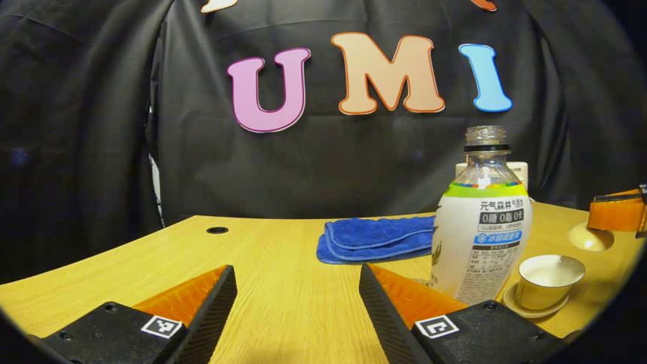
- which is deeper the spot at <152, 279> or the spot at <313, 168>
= spot at <313, 168>
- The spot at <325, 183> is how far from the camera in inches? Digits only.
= 29.1
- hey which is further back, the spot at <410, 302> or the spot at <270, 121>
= spot at <270, 121>
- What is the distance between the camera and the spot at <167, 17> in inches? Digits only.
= 22.8
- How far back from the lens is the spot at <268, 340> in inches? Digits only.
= 7.2
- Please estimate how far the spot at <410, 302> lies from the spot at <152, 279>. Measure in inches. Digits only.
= 13.5
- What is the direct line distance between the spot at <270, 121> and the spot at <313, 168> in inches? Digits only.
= 8.5
